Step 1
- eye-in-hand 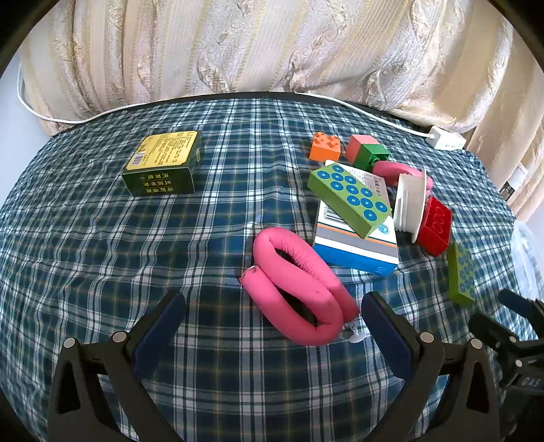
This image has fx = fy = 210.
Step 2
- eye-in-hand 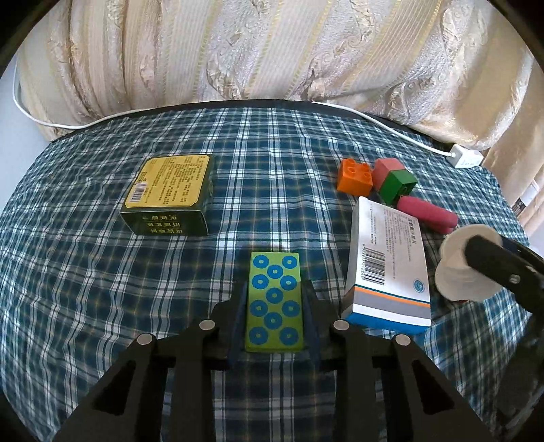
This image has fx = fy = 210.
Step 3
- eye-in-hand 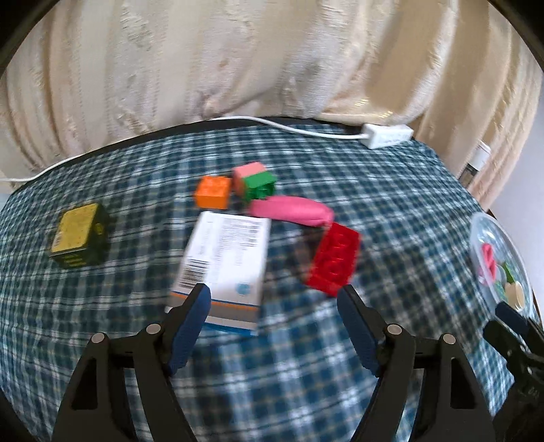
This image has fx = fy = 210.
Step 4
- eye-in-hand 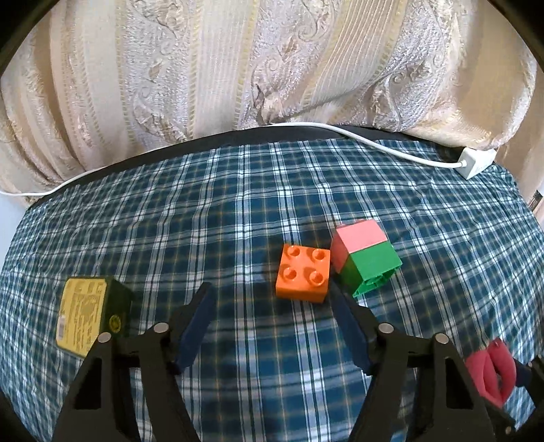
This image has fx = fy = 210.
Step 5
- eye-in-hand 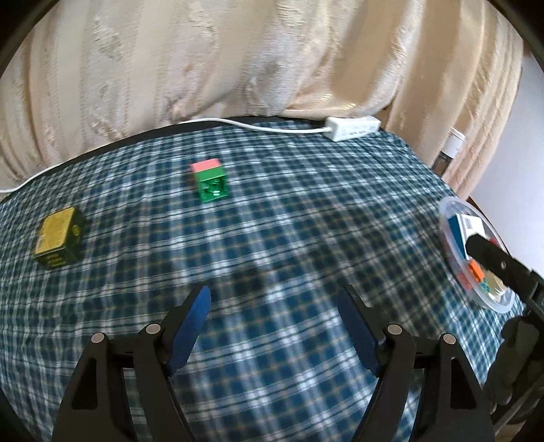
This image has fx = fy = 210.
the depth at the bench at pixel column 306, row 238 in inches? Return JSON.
{"result_in": 8.5}

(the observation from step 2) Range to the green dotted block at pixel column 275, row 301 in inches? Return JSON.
{"result_in": 4.3}

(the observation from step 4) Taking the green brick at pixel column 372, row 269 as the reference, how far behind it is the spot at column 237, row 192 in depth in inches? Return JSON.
{"result_in": 3.4}

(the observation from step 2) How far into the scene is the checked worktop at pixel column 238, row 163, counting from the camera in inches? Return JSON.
{"result_in": 8.1}

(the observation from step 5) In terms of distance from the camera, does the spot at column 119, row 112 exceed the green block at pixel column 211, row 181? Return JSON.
{"result": true}

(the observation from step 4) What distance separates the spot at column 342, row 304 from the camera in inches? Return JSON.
{"result_in": 3.6}

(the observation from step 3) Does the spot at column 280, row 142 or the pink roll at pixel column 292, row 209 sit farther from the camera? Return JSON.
{"result": "spot at column 280, row 142"}

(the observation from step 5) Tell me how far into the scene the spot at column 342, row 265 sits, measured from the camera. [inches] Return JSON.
{"result_in": 7.8}

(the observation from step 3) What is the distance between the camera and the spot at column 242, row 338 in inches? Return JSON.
{"result_in": 5.5}

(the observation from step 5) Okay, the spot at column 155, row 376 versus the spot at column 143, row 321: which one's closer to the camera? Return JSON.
{"result": "spot at column 155, row 376"}

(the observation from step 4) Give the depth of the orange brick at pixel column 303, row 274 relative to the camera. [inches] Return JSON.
{"result_in": 4.9}

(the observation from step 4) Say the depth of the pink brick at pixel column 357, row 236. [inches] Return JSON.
{"result_in": 5.0}

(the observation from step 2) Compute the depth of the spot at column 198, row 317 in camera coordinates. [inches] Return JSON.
{"result_in": 4.5}

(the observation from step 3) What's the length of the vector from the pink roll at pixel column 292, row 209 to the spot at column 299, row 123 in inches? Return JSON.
{"result_in": 10.6}

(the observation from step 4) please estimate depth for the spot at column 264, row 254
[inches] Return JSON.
{"result_in": 6.1}

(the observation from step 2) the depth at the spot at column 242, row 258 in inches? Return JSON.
{"result_in": 5.6}

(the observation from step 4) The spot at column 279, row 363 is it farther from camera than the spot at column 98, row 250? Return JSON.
{"result": false}

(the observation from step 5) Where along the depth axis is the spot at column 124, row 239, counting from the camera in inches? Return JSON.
{"result_in": 7.3}

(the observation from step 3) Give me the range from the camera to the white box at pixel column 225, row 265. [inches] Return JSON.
{"result_in": 6.1}

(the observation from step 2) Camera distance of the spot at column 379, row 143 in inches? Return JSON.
{"result_in": 10.9}

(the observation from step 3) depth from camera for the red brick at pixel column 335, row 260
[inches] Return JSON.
{"result_in": 6.6}

